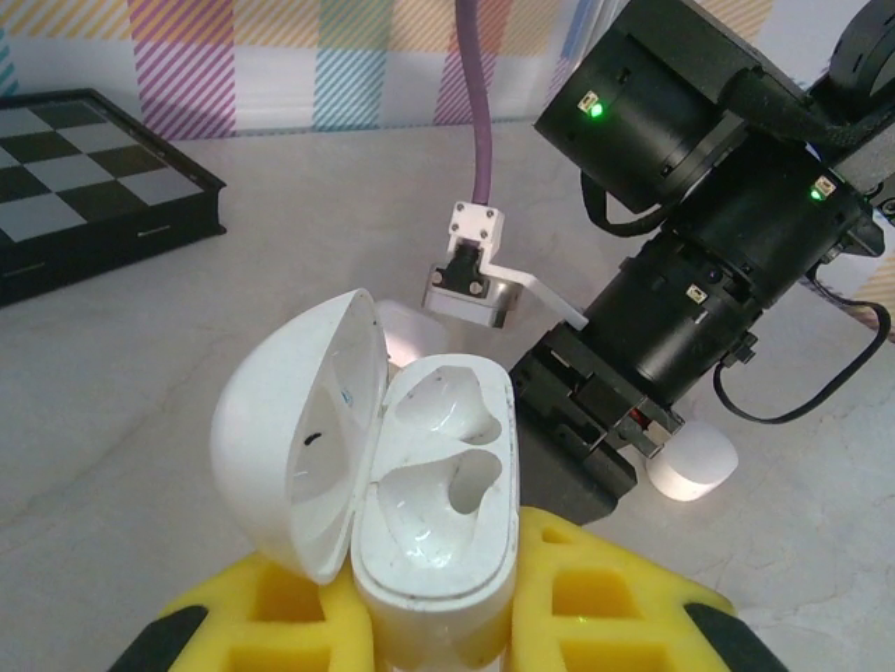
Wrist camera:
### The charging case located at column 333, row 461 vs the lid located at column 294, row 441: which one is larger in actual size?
charging case

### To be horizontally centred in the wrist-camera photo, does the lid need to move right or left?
right

